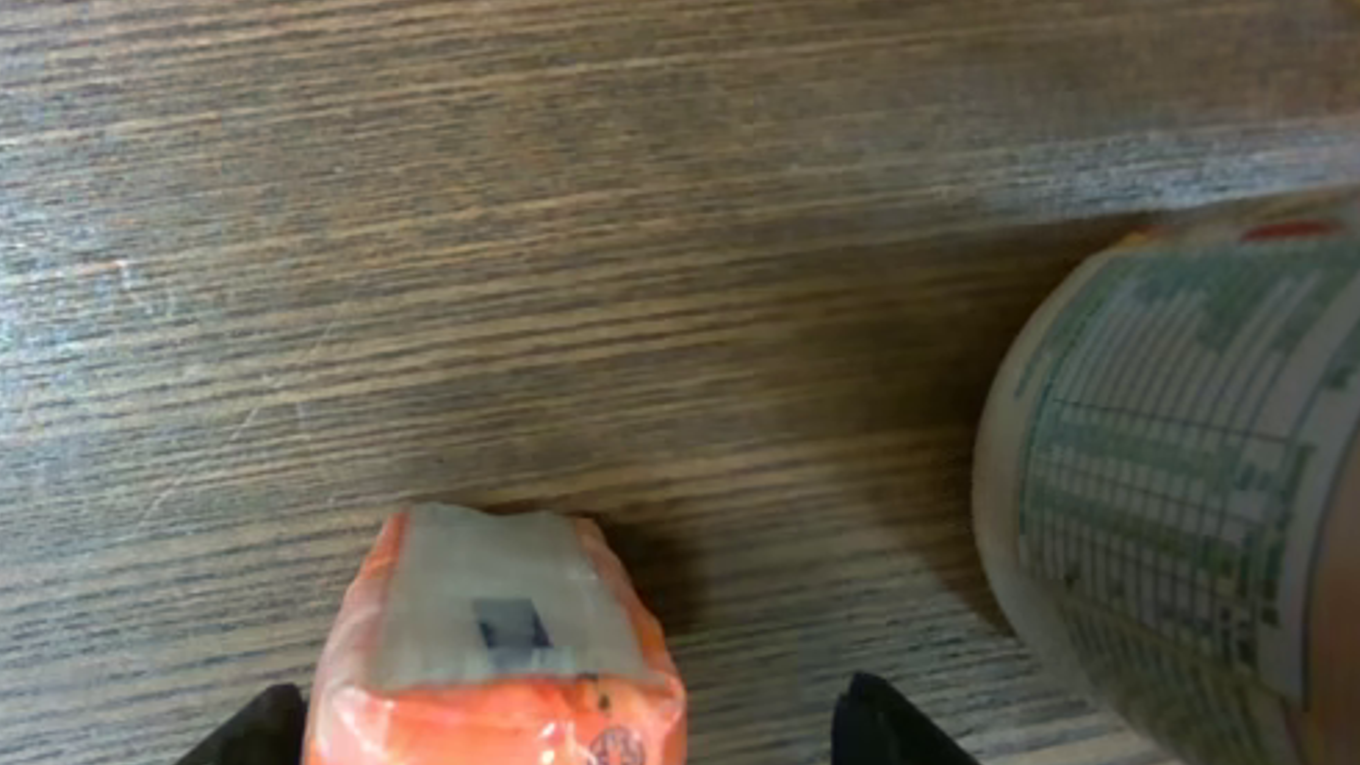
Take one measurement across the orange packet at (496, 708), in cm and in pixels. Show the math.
Actual size ≈ 2.9 cm
Edges: (311, 708), (682, 708)
Size in the image = 682 − 311 = 371 px
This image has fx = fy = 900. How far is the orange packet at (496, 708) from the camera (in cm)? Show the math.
Distance = focal length × actual size / size in the image = 900 × 2.9 / 371 = 7.0 cm
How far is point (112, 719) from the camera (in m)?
0.109
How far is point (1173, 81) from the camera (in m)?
0.113
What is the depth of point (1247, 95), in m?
0.114
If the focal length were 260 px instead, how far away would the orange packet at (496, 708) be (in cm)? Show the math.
Distance = focal length × actual size / size in the image = 260 × 2.9 / 371 = 2.0 cm
